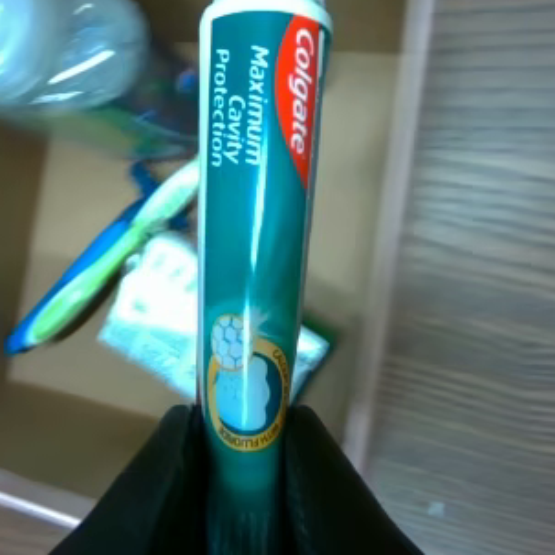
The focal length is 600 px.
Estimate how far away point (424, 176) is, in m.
0.258
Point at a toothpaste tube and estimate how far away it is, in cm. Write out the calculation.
Location: (264, 21)
Opposite edges: (201, 224), (309, 225)
Size in pixels = sqrt((309 - 201)^2 + (225 - 224)^2) = 108 px
Actual size ≈ 1.5 cm
Depth = focal length * actual size / size in pixels = 600 * 1.5 / 108 = 8.3 cm
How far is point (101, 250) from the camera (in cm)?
27.6
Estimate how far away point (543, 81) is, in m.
0.246
